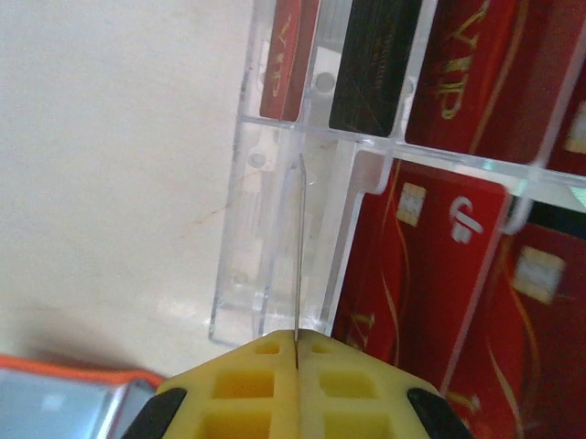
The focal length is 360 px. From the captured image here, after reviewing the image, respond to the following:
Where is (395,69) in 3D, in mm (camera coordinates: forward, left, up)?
(98, -28, 41)

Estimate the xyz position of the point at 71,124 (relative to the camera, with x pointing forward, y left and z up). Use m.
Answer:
(0.171, 0.105, 0.045)

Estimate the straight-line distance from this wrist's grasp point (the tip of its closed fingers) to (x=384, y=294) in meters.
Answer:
0.03

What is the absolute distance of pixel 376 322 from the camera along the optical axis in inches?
4.45

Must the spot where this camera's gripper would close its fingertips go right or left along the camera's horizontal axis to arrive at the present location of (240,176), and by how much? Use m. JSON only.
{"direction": "left", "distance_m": 0.026}

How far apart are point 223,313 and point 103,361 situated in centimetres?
8.0

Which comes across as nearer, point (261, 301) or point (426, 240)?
point (426, 240)

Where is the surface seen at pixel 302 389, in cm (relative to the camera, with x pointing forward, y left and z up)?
(6.4, -0.2, -3.0)

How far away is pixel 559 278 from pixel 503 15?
62 millimetres

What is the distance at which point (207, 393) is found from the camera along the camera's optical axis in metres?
0.06

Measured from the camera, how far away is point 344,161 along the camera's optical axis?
0.17 meters

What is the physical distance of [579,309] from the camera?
0.07 metres

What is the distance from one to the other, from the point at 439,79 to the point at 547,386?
0.269ft

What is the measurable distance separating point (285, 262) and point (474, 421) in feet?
0.35

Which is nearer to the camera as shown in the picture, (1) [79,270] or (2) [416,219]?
(2) [416,219]

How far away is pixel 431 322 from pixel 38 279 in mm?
201

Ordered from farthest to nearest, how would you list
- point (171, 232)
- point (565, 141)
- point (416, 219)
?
point (171, 232), point (416, 219), point (565, 141)

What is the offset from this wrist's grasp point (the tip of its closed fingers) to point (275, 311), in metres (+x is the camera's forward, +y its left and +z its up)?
(0.096, 0.010, -0.015)

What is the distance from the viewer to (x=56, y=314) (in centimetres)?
19.9

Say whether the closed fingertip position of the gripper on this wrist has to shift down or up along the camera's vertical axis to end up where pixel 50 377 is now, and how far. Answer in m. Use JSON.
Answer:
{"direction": "down", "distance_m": 0.047}

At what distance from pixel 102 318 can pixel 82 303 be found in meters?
0.01

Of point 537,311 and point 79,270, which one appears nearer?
point 537,311

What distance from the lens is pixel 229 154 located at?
17.0 cm

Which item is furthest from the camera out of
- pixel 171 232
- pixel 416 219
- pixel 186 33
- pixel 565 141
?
pixel 171 232

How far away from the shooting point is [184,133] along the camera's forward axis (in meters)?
0.17

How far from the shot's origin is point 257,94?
0.533 feet

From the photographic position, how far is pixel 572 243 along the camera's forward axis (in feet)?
0.25
